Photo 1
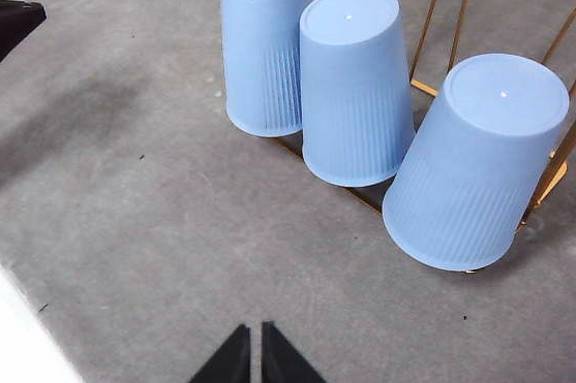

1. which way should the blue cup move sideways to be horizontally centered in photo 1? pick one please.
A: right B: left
B
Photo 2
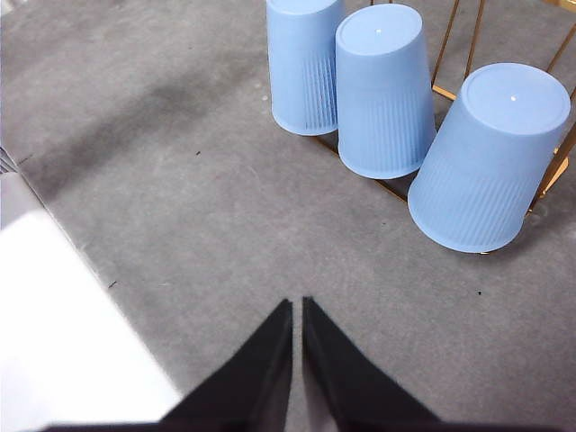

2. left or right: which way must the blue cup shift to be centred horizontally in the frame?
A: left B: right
A
